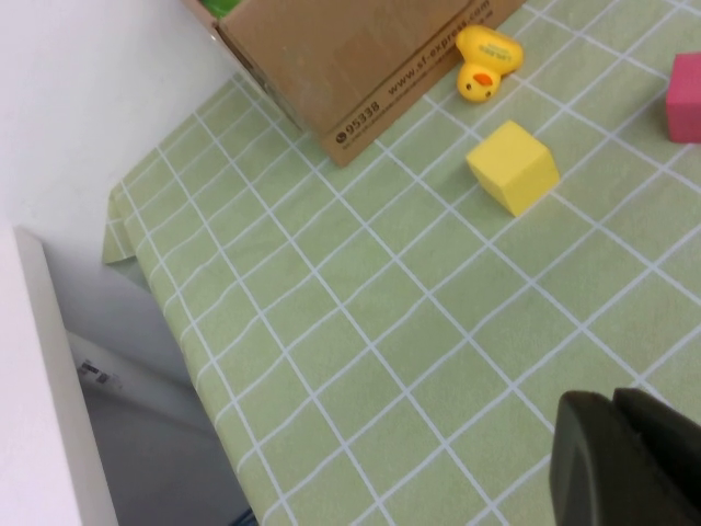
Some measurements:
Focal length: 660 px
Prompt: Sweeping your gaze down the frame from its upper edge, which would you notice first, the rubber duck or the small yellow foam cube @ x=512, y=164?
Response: the rubber duck

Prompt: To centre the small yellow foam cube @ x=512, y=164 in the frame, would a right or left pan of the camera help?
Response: right

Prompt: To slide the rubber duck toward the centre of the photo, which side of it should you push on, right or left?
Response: right

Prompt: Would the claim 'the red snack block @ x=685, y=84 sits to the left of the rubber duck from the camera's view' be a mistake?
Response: yes

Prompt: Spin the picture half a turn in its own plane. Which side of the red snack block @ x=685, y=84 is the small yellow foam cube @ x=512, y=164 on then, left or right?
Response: right

